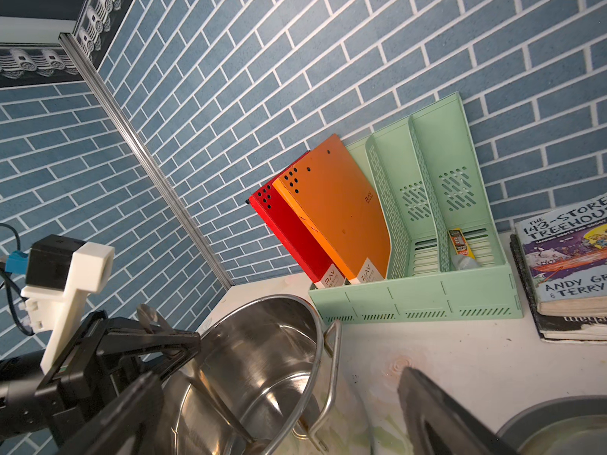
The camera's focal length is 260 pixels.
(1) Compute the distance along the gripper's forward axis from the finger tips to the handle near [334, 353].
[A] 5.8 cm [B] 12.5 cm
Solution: B
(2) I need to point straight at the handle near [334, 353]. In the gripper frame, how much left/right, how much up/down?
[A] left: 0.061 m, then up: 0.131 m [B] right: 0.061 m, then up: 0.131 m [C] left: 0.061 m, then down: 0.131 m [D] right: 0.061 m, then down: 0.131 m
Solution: D
